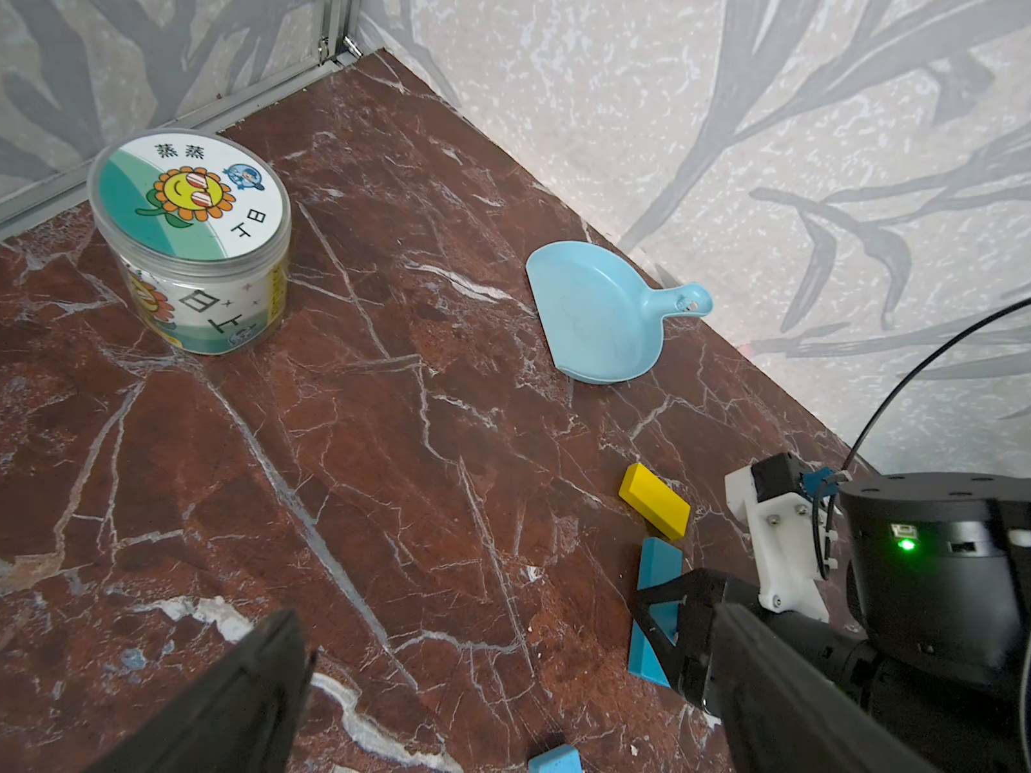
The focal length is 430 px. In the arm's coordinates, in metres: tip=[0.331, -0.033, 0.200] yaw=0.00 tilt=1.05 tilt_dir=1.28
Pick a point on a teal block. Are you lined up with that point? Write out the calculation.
Teal block: pixel (669, 562)
Spot straight below the gripper: (353, 638)
Error right in the image ≈ 0.230 m
Error up in the image ≈ 0.050 m
Image right, in the arm's axes = (cos(yaw), sin(yaw)) = (cos(0.00), sin(0.00)) = (1.000, 0.000)
Image up, in the arm's axes = (-sin(yaw), cos(yaw)) = (0.000, 1.000)
Move = error right · image right + error up · image up = 0.230 · (1.000, 0.000) + 0.050 · (0.000, 1.000) = (0.230, 0.050) m
Goal = tip + move = (0.331, -0.033) + (0.230, 0.050) = (0.561, 0.017) m
Length of the move = √(0.230² + 0.050²) = 0.235 m
Lined up (within 0.02 m)? 0.235 ≥ 0.02, so no
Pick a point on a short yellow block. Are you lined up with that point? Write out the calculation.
Short yellow block: pixel (660, 505)
Spot straight below the gripper: (353, 638)
Error right in the image ≈ 0.231 m
Error up in the image ≈ 0.091 m
Image right, in the arm's axes = (cos(yaw), sin(yaw)) = (cos(0.00), sin(0.00)) = (1.000, 0.000)
Image up, in the arm's axes = (-sin(yaw), cos(yaw)) = (0.000, 1.000)
Move = error right · image right + error up · image up = 0.231 · (1.000, 0.000) + 0.091 · (0.000, 1.000) = (0.231, 0.091) m
Goal = tip + move = (0.331, -0.033) + (0.231, 0.091) = (0.562, 0.058) m
Length of the move = √(0.231² + 0.091²) = 0.248 m
Lined up (within 0.02 m)? 0.248 ≥ 0.02, so no
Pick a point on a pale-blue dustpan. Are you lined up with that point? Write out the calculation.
Pale-blue dustpan: pixel (600, 310)
Spot straight below the gripper: (353, 638)
Error right in the image ≈ 0.199 m
Error up in the image ≈ 0.277 m
Image right, in the arm's axes = (cos(yaw), sin(yaw)) = (cos(0.00), sin(0.00)) = (1.000, 0.000)
Image up, in the arm's axes = (-sin(yaw), cos(yaw)) = (0.000, 1.000)
Move = error right · image right + error up · image up = 0.199 · (1.000, 0.000) + 0.277 · (0.000, 1.000) = (0.199, 0.277) m
Goal = tip + move = (0.331, -0.033) + (0.199, 0.277) = (0.530, 0.244) m
Length of the move = √(0.199² + 0.277²) = 0.341 m
Lined up (within 0.02 m)? 0.341 ≥ 0.02, so no
